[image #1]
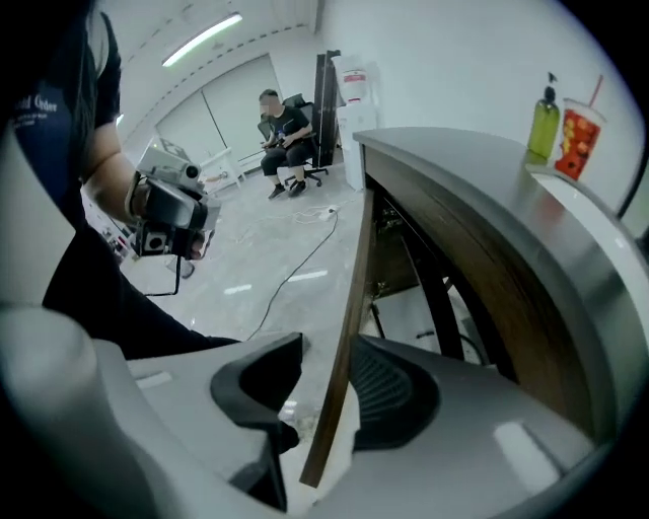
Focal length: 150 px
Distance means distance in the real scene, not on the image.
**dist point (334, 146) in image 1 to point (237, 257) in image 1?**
My estimate is 2.22m.

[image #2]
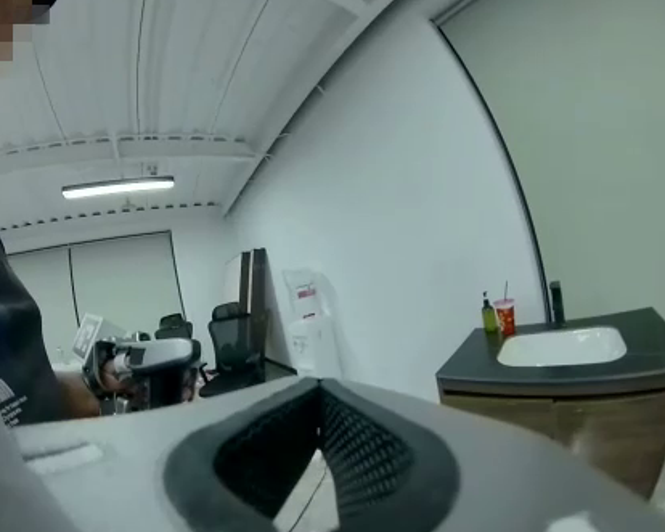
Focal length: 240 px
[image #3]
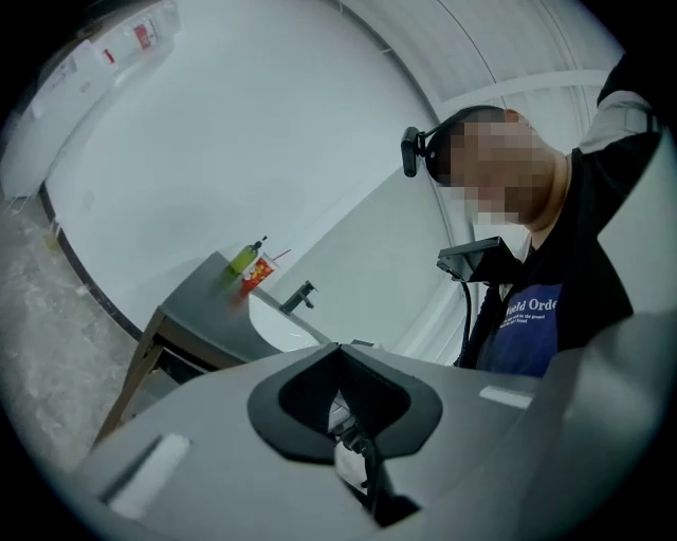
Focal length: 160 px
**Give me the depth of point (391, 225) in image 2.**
That's 1.52m.

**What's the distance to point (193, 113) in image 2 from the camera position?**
Estimated at 1.76m.

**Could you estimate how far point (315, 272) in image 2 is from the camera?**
Maybe 2.21m.

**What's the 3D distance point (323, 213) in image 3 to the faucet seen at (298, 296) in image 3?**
roughly 0.45m

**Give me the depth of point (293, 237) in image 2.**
It's 2.46m away.

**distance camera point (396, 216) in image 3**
About 1.27m.

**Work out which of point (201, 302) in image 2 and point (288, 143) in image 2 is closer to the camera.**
Point (288, 143) in image 2, it seems.

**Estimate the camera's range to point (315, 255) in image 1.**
Approximately 1.12m.

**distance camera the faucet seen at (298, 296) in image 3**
Looks like 0.71m.

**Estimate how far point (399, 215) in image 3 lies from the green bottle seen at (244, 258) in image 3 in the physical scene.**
About 1.22m apart.

